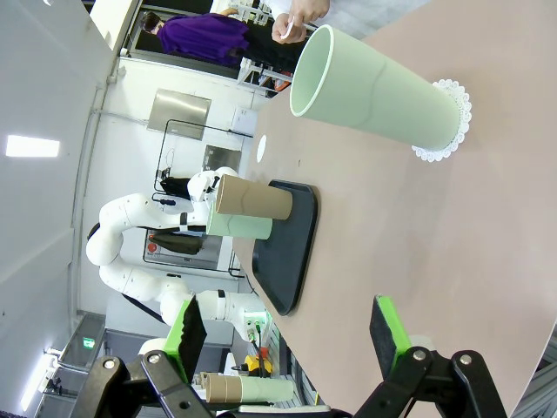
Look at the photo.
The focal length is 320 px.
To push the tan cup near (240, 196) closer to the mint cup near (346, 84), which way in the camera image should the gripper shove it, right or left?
right
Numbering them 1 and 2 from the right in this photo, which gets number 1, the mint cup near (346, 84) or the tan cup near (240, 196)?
the mint cup
